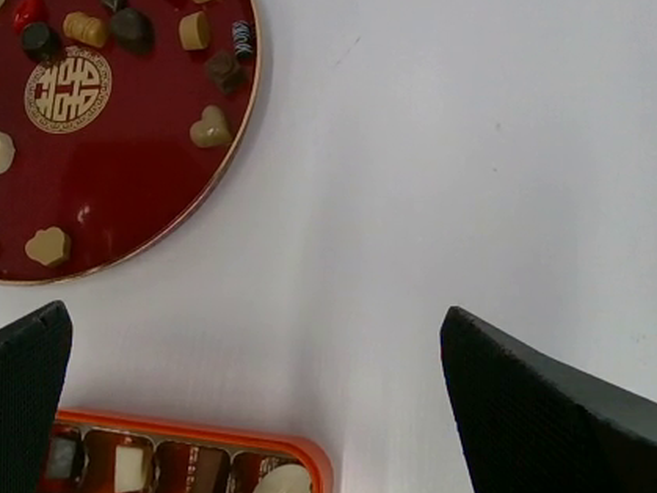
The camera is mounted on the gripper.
Query: Which direction, right or left, in the camera's frame, would you tell someone to slide the gripper so it sits level with the chocolate at (130, 27) side to side?
Result: left
Query: Suppose the photo fades out column by column, beginning on the right. Is the chocolate at (130, 27) gone before the middle of the picture?
Result: no
